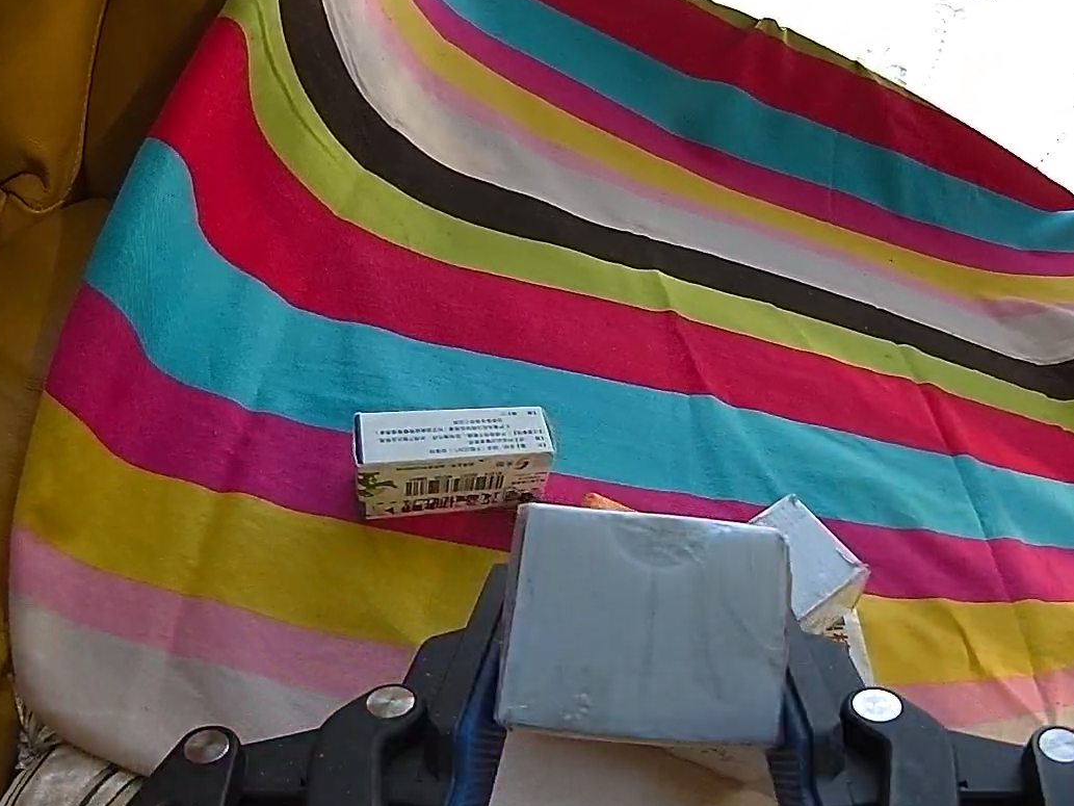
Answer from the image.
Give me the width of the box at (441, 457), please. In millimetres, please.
38 mm
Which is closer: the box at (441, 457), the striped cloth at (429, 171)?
the box
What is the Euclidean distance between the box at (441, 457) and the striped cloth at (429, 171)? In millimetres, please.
233 mm
